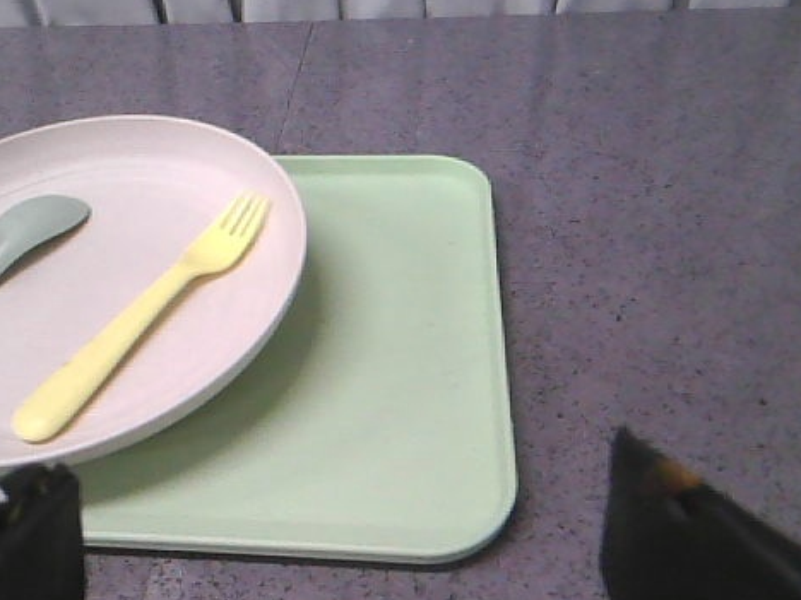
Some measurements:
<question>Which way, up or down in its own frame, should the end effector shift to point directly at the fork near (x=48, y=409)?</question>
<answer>For pointing at the fork near (x=48, y=409), the required vertical shift in the end effector's frame is down.</answer>
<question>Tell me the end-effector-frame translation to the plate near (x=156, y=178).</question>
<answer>Go 9.8 cm left, 3.8 cm down and 36.9 cm forward.</answer>
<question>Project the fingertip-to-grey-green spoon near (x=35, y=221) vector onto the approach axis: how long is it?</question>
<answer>About 34.1 cm along the axis.</answer>
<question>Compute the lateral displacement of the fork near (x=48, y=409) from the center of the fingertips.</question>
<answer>For the fork near (x=48, y=409): 12.1 cm left.</answer>
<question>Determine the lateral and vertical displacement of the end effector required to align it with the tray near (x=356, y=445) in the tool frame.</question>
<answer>To line the gripper up with the tray near (x=356, y=445) in its own frame, it should move 1.1 cm right and 10.9 cm down.</answer>
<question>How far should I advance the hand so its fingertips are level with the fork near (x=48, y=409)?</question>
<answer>Roughly 22.4 cm ahead of the tips.</answer>
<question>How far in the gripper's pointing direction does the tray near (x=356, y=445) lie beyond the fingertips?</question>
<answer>About 20.0 cm along the axis.</answer>
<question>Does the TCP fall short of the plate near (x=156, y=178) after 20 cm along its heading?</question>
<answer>Yes.</answer>
